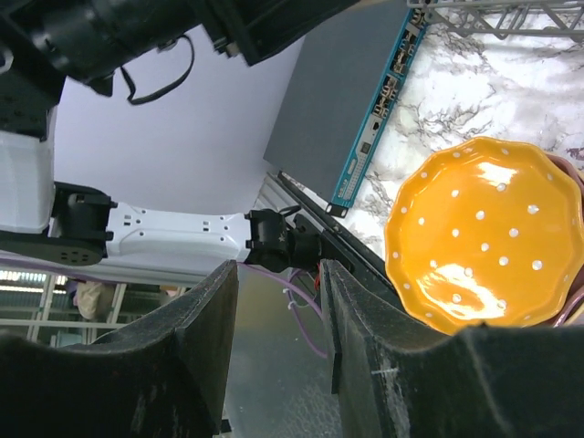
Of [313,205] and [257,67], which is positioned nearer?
[313,205]

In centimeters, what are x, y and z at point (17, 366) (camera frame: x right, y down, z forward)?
(-2.9, 1.5, 3.8)

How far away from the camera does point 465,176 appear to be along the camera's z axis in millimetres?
368

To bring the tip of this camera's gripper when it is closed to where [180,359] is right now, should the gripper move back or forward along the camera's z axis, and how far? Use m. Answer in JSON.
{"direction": "back", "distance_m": 0.072}

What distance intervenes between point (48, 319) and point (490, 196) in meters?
2.85

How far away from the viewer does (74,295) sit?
2.50 m

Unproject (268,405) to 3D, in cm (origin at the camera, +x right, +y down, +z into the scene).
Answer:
(-5.0, 35.2, 68.0)

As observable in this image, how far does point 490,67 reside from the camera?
1.387ft

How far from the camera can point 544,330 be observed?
0.03 metres

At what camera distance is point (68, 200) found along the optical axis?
0.45m

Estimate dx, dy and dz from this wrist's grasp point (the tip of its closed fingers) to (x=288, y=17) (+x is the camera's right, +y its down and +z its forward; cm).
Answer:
(0.2, -15.0, 7.9)

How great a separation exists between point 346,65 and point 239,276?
54.1cm

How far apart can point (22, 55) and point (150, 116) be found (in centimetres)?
48.5

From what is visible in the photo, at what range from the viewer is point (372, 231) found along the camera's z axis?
537mm

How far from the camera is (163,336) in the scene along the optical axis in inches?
2.87

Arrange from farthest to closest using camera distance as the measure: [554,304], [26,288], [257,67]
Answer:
[26,288], [257,67], [554,304]

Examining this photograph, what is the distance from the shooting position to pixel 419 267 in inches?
15.52

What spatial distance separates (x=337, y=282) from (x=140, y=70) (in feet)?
2.25

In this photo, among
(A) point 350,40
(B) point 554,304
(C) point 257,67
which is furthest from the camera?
(C) point 257,67

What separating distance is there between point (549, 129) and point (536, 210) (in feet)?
0.35

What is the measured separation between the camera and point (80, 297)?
2.27 metres

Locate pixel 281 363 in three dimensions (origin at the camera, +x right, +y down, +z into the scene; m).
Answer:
(-0.025, 0.267, 0.669)

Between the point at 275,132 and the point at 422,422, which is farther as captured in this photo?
the point at 275,132

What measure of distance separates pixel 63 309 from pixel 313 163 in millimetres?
2572

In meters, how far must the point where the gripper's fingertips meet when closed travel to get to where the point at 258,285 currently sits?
0.66

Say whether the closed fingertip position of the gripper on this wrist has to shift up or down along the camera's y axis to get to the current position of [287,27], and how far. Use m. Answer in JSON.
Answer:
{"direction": "up", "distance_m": 0.145}
